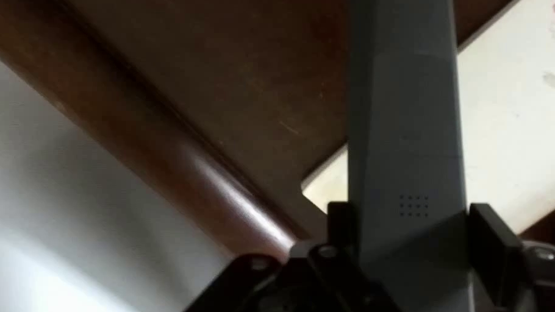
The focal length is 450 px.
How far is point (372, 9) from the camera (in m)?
0.173
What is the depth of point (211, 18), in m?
0.249
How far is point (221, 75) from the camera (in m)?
0.262
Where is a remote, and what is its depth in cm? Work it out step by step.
Pixel: (413, 107)
Edges: (348, 144), (461, 136)
Size in pixels = √((461 - 348)² + (144 - 136)²) = 113 px
Actual size ≈ 4.2 cm
Depth = focal length × actual size / size in pixels = 450 × 4.2 / 113 = 16.7 cm
